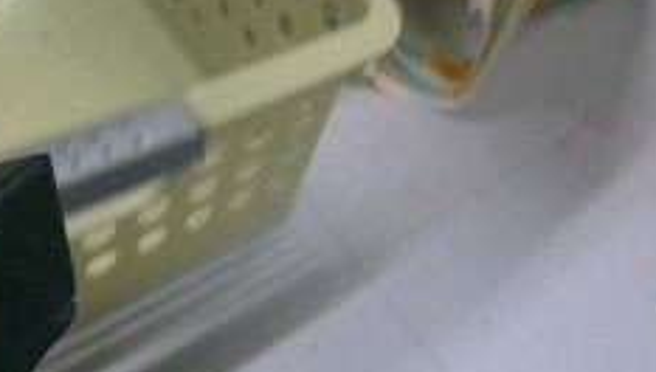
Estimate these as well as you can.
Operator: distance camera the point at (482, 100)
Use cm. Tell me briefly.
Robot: In camera coordinates, the point at (482, 100) has a depth of 27.4 centimetres.
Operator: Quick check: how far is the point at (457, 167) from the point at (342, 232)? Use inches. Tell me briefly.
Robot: The distance from the point at (457, 167) to the point at (342, 232) is 2.4 inches.
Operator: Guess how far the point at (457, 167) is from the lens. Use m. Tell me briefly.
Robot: Looking through the camera, the point at (457, 167) is about 0.246 metres away.
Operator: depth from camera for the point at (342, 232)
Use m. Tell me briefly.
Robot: The range from the camera to the point at (342, 232) is 0.214 metres.
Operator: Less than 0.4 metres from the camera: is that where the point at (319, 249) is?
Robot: Yes.
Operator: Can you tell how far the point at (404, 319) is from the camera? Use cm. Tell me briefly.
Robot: The distance from the camera to the point at (404, 319) is 19.9 centimetres.
